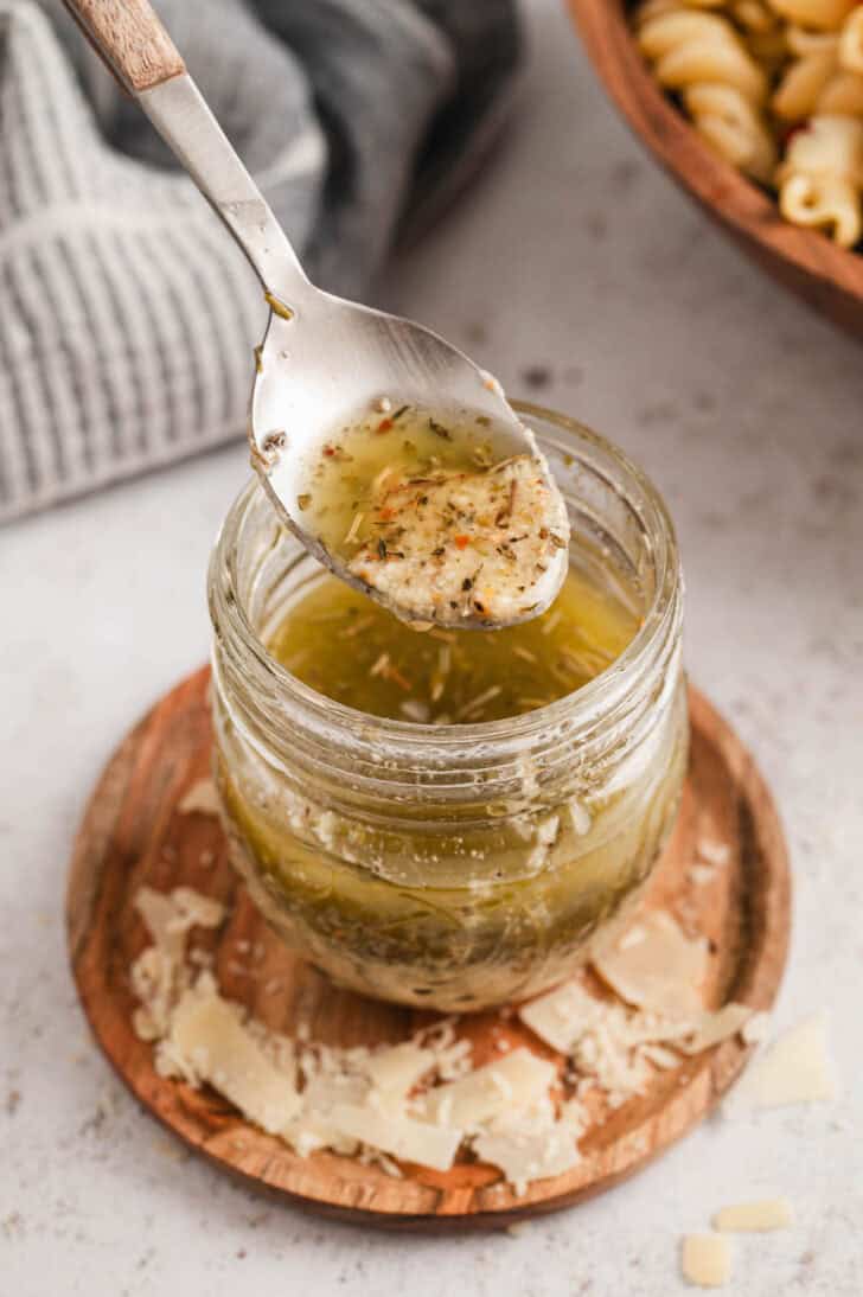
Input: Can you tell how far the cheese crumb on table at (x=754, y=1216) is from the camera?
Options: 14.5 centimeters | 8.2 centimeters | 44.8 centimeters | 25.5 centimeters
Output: 44.8 centimeters
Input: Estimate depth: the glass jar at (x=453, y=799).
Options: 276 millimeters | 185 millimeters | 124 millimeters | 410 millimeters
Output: 410 millimeters
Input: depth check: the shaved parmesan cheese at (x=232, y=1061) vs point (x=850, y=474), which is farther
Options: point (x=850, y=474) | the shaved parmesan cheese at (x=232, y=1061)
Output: point (x=850, y=474)
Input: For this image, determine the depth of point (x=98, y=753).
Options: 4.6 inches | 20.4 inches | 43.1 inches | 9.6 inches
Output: 20.4 inches
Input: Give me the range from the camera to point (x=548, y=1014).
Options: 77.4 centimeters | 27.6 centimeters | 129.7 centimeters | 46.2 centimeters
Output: 46.2 centimeters
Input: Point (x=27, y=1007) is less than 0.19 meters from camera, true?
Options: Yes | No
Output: No
